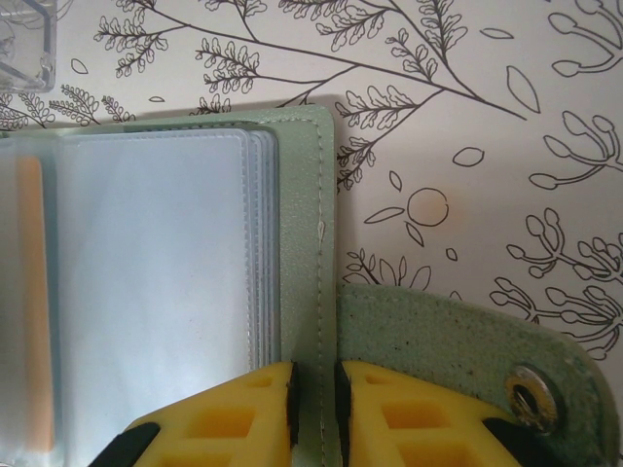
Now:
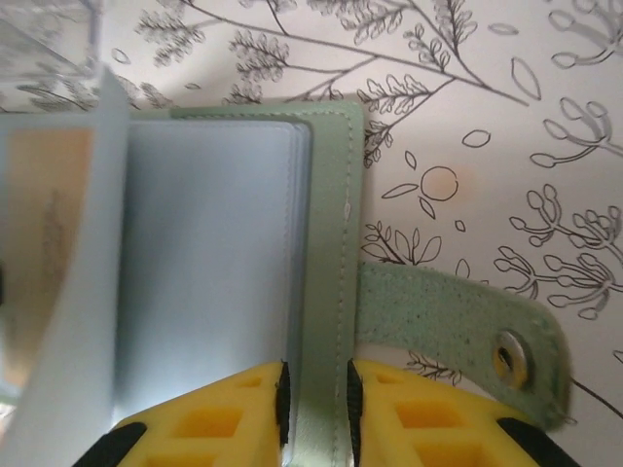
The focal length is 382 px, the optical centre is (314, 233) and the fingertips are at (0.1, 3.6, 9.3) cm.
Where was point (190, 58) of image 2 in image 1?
[152, 68]
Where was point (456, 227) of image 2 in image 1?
[447, 255]
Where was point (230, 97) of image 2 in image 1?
[197, 112]
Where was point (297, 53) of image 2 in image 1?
[268, 63]
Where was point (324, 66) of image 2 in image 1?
[299, 77]
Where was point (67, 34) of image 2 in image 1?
[21, 42]
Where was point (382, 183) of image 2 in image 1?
[364, 206]
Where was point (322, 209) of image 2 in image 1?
[293, 229]
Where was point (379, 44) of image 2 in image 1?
[358, 51]
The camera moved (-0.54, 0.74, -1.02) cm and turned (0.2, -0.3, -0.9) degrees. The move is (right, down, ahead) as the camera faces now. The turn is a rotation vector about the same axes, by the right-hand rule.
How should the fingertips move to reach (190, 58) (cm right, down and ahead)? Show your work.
In image 1: (152, 68)
Lens distortion: small
With the camera's turn undone = (152, 68) rotated by (-0.2, 0.3, 0.9) degrees = (157, 67)
Disparity in x = 157 − 190 = -33 px
Pixels from centre = 157 − 314 = -157 px
Depth = (focal length × move right − pixels from centre × move ahead) / disparity = (382 × (-0.54) − (-157) × (-1.02)) / (-33) = (-206.28 − 160.14) / (-33) = -366.42 / (-33) = 11.1 cm
Right of the camera = (x − centre x) × depth / focal length = (190 − 314) × 11.1 / 382 = -3.6 cm
Down from the camera = (y − centre y) × depth / focal length = (58 − 233) × 11.1 / 382 = -5.1 cm
Offset = (right, down, depth) − fingertips = (-3.6, -5.1, 11.1) − (0.1, 3.6, 9.3) = (-3.7, -8.7, 1.8) cm
If I closed now, would that point be between the fingertips? no
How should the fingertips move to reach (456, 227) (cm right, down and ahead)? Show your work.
In image 1: (447, 255)
Lens distortion: small
With the camera's turn undone = (447, 255) rotated by (-0.2, 0.3, 0.9) degrees = (449, 258)
Disparity in y = 258 − 227 = 31 px
Pixels from centre = 258 − 233 = 25 px
Depth = (focal length × move down − pixels from centre × move ahead) / disparity = (382 × 0.74 − 25 × (-1.02)) / 31 = (282.68 − (-25.5)) / 31 = 308.18 / 31 = 9.9 cm
Right of the camera = (x − centre x) × depth / focal length = (456 − 314) × 9.9 / 382 = 3.7 cm
Down from the camera = (y − centre y) × depth / focal length = (227 − 233) × 9.9 / 382 = -0.2 cm
Offset = (right, down, depth) − fingertips = (3.7, -0.2, 9.9) − (0.1, 3.6, 9.3) = (3.6, -3.8, 0.6) cm
If I closed now, would that point be between the fingertips? no
